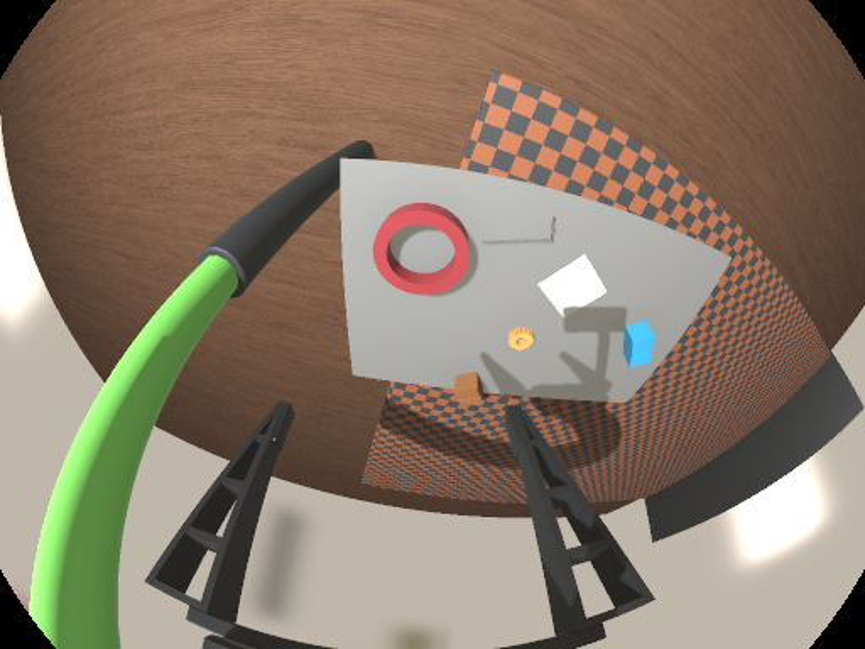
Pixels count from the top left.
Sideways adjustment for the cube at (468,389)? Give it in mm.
right: 82
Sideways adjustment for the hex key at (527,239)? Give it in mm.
right: 133
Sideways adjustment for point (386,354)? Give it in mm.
left: 46
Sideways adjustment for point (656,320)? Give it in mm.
right: 371
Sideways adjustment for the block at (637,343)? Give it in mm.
right: 323
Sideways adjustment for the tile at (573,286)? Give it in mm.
right: 206
